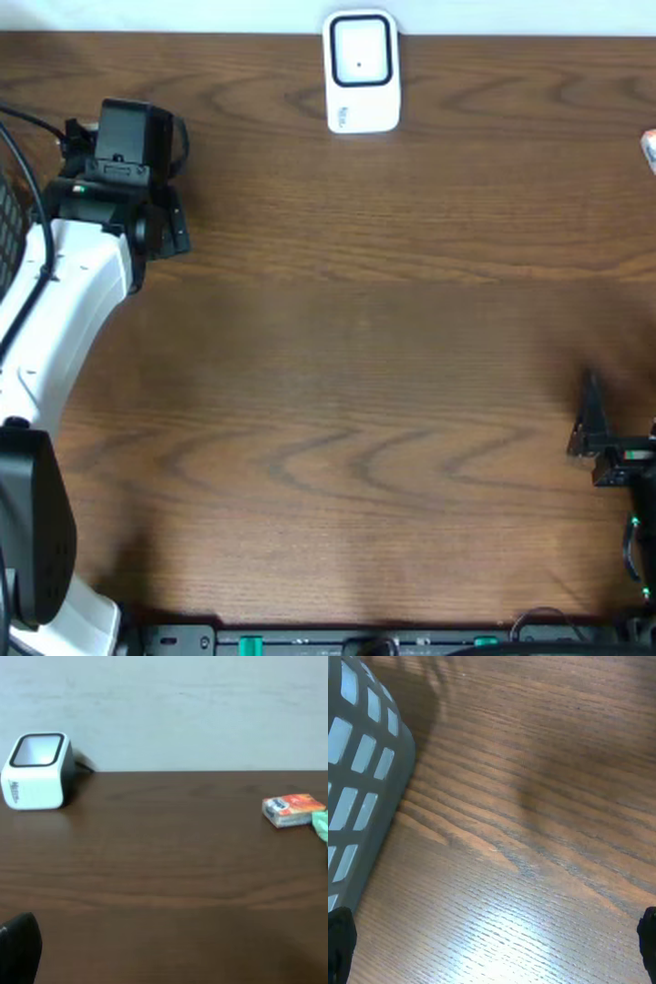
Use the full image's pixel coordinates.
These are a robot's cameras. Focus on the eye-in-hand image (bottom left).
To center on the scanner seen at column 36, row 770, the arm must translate left.
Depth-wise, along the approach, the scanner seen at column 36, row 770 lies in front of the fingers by 14in.
